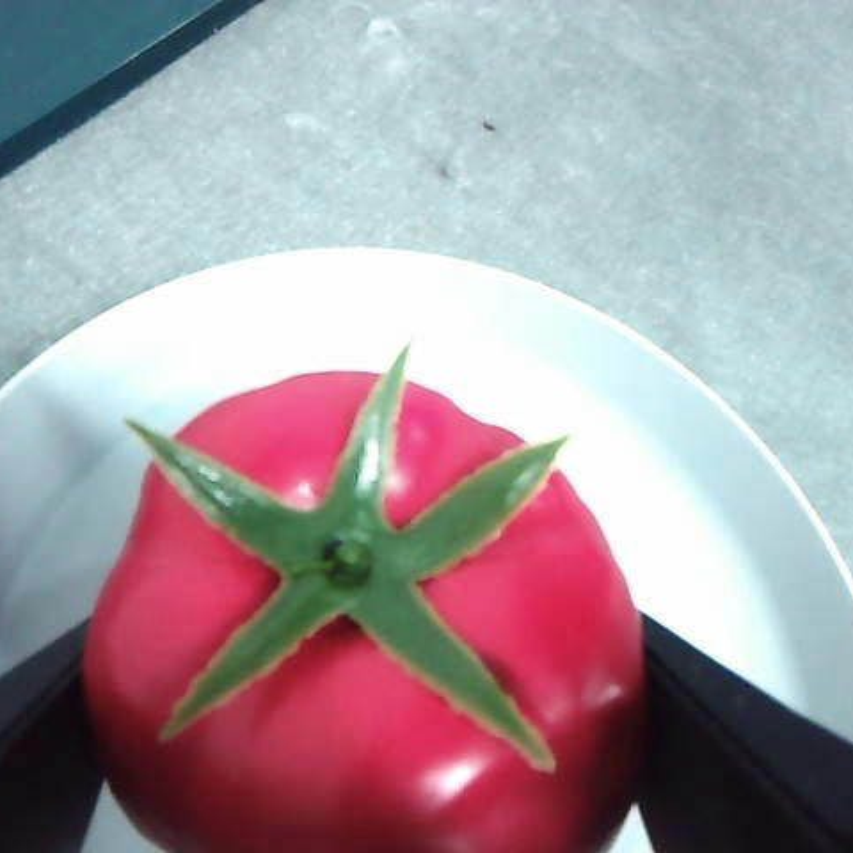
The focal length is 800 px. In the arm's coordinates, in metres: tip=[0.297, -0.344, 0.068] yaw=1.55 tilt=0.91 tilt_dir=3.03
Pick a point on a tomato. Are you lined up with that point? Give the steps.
Tomato: at (363, 683)
Going straight down, the gripper lands at: (373, 621)
Offset right in the picture ≈ -0.005 m
Offset up in the picture ≈ -0.016 m
Picture right, in the arm's axes = (cos(yaw), sin(yaw)) = (cos(1.55), sin(1.55)) = (0.021, 1.000)
Picture up, in the arm's axes = (-sin(yaw), cos(yaw)) = (-1.000, 0.021)
Move = offset right * picture right + offset up * picture up = -0.005 * (0.021, 1.000) + (-0.016) * (-1.000, 0.021) = (0.016, -0.005) m
New position = tip + move = (0.297, -0.344) + (0.016, -0.005) = (0.313, -0.349) m
Distance to move = sqrt(0.016^2 + (-0.005)^2) = 0.017 m
Lined up (within 0.02 m)? 0.017 < 0.02, so yes
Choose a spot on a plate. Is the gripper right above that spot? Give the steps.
Plate: at (709, 482)
Going straight down, the gripper lands at: (373, 621)
Offset right in the picture ≈ 0.079 m
Offset up in the picture ≈ 0.045 m
Picture right, in the arm's axes = (cos(yaw), sin(yaw)) = (cos(1.55), sin(1.55)) = (0.021, 1.000)
Picture up, in the arm's axes = (-sin(yaw), cos(yaw)) = (-1.000, 0.021)
Move = offset right * picture right + offset up * picture up = 0.079 * (0.021, 1.000) + 0.045 * (-1.000, 0.021) = (-0.043, 0.080) m
New position = tip + move = (0.297, -0.344) + (-0.043, 0.080) = (0.254, -0.264) m
Distance to move = sqrt((-0.043)^2 + 0.080^2) = 0.091 m
Lined up (within 0.02 m)? 0.091 >= 0.02, so no
